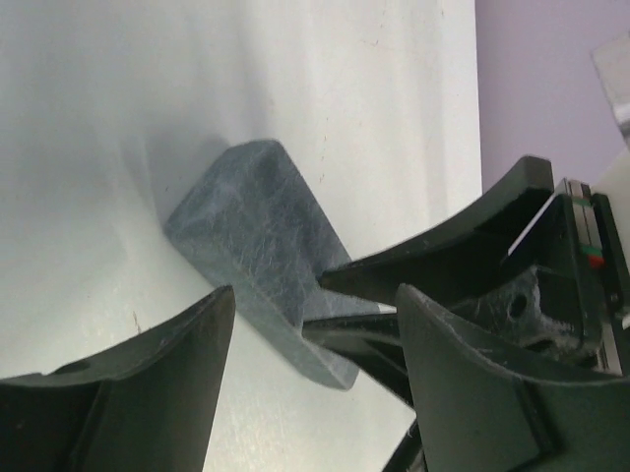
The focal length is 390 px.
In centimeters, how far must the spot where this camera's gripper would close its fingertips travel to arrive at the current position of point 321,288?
6.5

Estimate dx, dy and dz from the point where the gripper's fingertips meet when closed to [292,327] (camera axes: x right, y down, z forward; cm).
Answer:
(-1.1, 2.7, 4.8)

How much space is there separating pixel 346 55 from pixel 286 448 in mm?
280

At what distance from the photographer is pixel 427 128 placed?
43.0cm

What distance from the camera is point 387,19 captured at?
1.118 feet

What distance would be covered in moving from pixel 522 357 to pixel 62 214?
0.15 m

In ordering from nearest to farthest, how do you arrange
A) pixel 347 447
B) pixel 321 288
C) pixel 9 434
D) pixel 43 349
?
pixel 9 434 → pixel 43 349 → pixel 321 288 → pixel 347 447

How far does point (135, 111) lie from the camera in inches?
6.17

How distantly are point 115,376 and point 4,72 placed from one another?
0.385ft

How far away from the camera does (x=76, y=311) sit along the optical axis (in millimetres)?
140

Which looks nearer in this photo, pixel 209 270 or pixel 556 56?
pixel 209 270

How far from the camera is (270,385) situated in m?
0.23

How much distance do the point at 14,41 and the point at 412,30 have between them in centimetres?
36.1

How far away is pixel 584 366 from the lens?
110 mm

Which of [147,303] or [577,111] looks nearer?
[147,303]

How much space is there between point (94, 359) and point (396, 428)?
1.227 ft

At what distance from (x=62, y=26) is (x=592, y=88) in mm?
720

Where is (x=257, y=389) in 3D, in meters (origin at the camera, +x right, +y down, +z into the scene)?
(-0.034, 0.085, 0.217)

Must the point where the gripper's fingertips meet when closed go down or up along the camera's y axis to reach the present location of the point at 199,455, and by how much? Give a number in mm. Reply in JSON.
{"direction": "down", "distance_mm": 41}

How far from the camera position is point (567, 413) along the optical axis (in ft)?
0.17

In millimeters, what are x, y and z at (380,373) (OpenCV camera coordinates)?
(30, 63, 182)

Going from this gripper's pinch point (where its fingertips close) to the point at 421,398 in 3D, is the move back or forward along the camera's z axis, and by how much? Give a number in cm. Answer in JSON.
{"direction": "back", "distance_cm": 3.8}

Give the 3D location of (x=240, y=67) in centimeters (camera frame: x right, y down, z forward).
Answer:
(-4.1, -9.3, 20.3)

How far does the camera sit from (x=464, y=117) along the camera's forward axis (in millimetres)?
545

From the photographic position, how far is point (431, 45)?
0.43m

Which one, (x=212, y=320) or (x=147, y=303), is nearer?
(x=212, y=320)

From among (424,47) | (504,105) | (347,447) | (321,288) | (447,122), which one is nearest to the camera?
(321,288)
